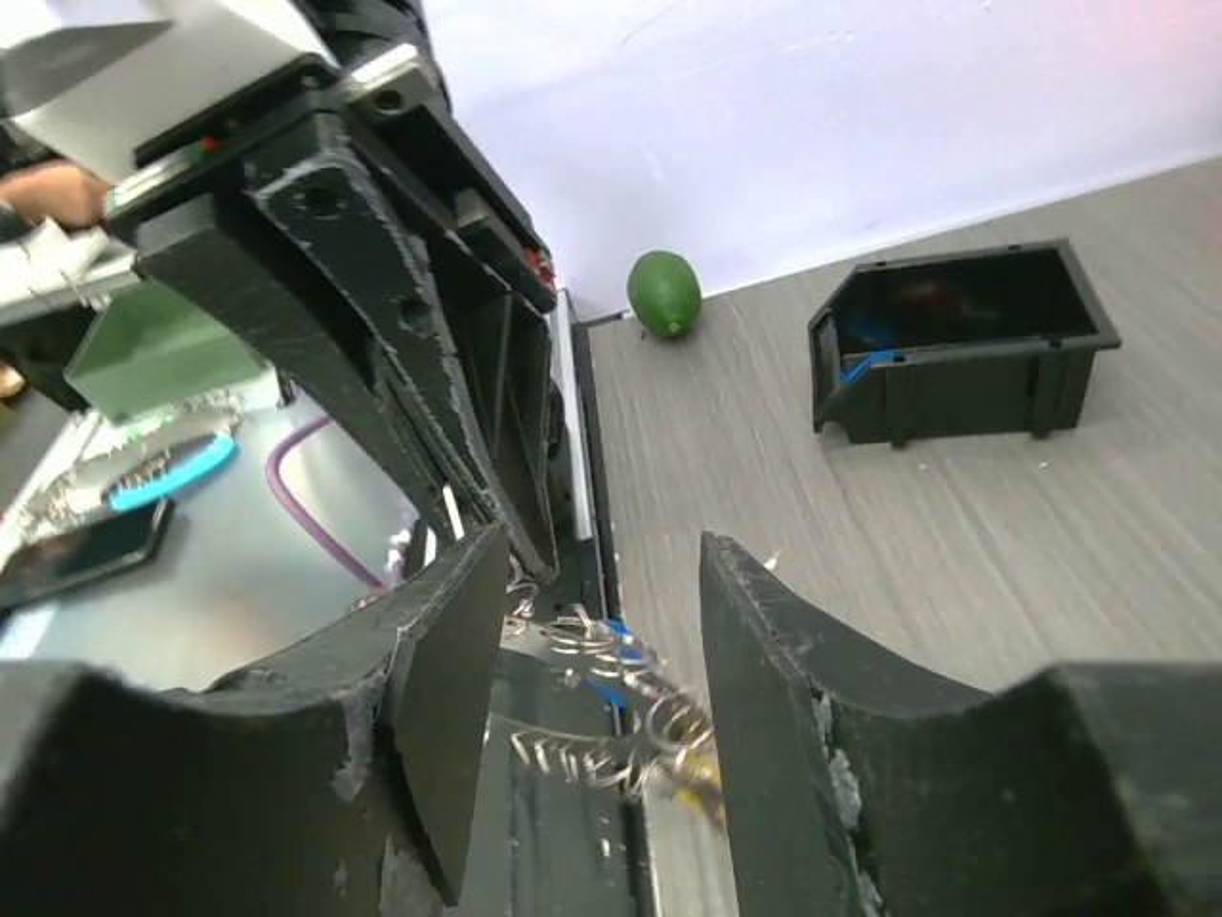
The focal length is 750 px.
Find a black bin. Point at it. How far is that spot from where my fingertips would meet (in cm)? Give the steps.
Where the fingertips would meet: pixel (599, 548), depth ≈ 14.9 cm
Black bin: pixel (948, 377), depth ≈ 46.7 cm
Forward = object depth - fingertip depth = 46.7 - 14.9 = 31.8 cm
Right of the fingertips ≈ 21.2 cm
Down from the fingertips ≈ -6.8 cm
Total distance = √(forward² + right² + down²) = √(31.8² + 21.2² + (-6.8)²) = 38.8 cm
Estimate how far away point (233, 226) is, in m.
0.154
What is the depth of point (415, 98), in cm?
15.7
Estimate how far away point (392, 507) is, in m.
0.602
